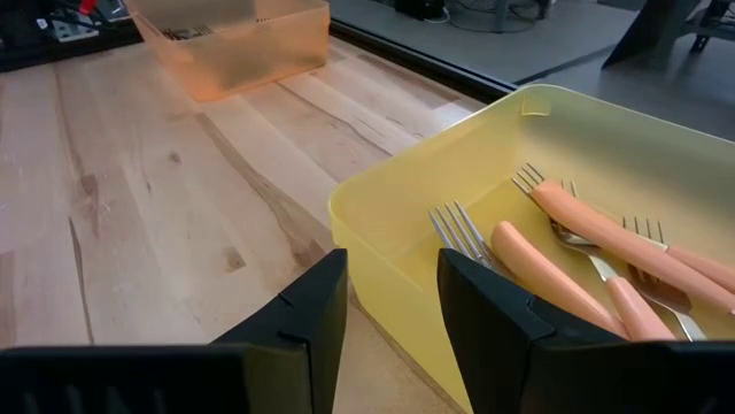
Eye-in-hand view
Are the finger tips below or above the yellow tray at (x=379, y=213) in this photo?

below

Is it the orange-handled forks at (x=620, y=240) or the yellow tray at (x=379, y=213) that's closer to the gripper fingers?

yellow tray

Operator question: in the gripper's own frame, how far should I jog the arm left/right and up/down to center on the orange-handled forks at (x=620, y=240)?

13.0 cm to the right, then 3.5 cm down

